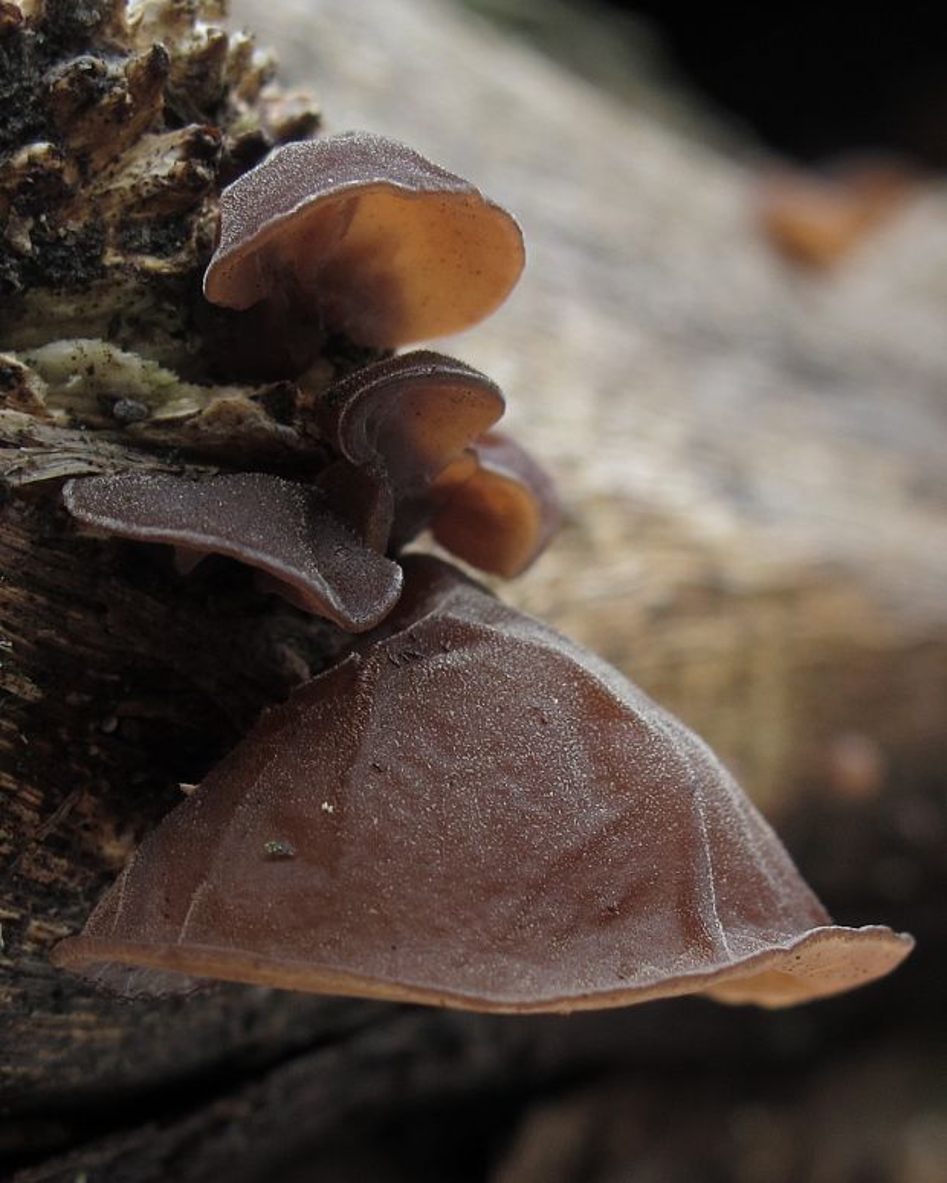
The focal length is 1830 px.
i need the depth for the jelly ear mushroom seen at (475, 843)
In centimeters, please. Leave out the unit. 11.4
